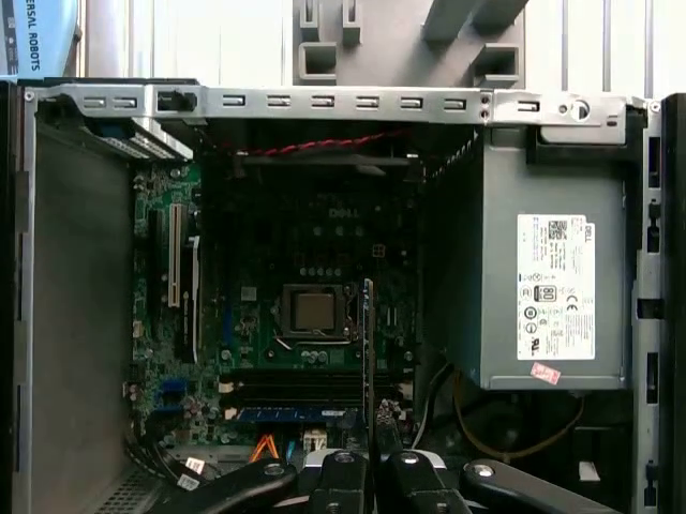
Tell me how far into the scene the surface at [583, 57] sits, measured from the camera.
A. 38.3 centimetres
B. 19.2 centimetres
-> A
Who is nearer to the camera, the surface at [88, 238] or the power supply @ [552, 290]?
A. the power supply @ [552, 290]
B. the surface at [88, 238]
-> A
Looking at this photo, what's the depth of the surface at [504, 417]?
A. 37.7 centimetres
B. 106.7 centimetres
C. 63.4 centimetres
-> A
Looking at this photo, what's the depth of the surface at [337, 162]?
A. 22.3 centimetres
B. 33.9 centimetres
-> A
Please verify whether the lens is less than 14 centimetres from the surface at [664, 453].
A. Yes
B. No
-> B
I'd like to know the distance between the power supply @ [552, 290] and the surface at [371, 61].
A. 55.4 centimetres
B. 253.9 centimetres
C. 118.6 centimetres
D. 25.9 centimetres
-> D
